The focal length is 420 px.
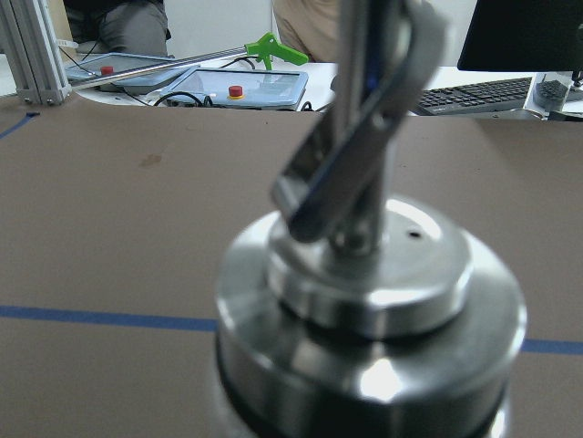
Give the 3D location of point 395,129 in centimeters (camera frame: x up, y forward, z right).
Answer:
(2.2, 10.5, 2.6)

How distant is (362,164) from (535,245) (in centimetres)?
31.1

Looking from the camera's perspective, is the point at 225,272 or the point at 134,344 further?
the point at 134,344

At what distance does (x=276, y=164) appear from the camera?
0.47 m

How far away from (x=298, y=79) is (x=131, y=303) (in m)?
0.79

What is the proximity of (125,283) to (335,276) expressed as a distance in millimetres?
233

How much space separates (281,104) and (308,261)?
76.9cm

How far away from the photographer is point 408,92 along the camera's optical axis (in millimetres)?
100

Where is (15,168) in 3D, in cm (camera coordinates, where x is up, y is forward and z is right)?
(5.3, 45.6, -30.0)

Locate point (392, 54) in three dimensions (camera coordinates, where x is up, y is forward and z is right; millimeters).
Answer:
(38, 98, 23)

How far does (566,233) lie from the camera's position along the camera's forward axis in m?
0.37

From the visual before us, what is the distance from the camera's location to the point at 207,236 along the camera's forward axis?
0.36 meters

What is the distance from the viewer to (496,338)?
0.12 meters

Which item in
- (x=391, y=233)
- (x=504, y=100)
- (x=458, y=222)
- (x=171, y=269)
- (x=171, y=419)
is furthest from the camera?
(x=504, y=100)

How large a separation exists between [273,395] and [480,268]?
0.08 m

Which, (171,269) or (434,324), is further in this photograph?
(171,269)

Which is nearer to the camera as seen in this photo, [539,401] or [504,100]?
[539,401]

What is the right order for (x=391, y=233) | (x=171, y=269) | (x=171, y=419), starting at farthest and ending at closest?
(x=171, y=269) > (x=171, y=419) > (x=391, y=233)

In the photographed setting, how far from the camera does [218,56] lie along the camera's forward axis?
3.264 feet

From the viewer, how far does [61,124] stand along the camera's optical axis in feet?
1.83

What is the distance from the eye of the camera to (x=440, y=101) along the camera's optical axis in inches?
35.65

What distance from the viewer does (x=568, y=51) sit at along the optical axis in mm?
668

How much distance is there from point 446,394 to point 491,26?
2.185ft
